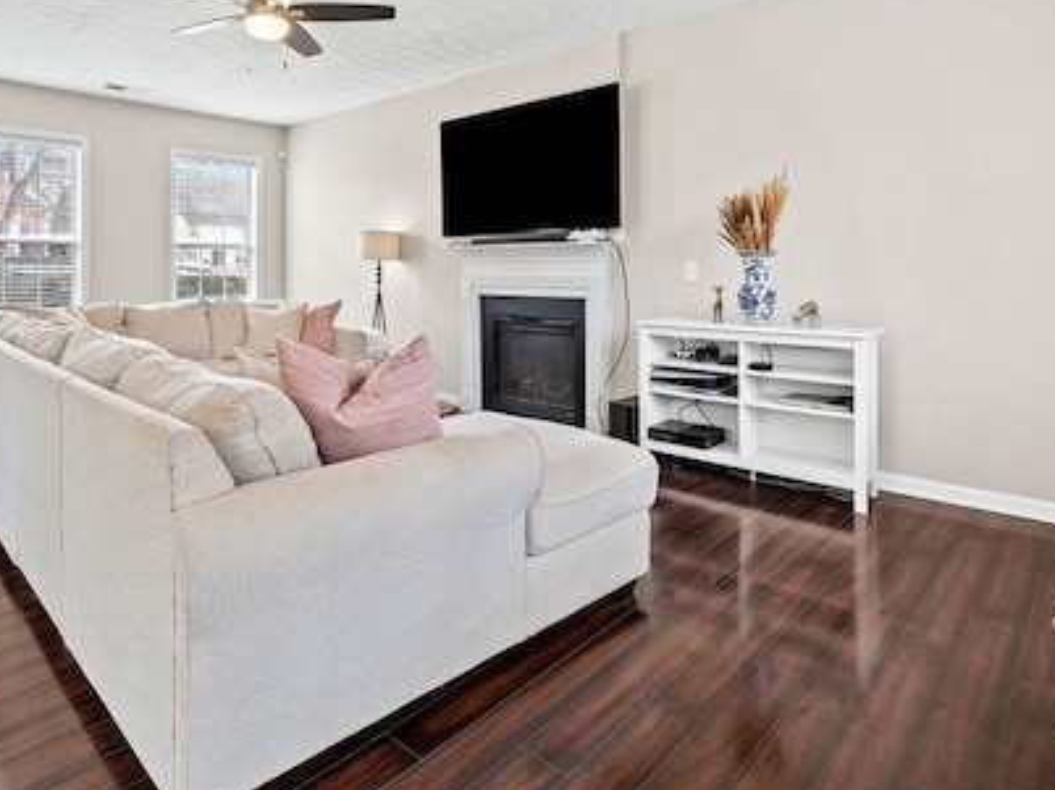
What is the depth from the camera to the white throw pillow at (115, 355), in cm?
219.3
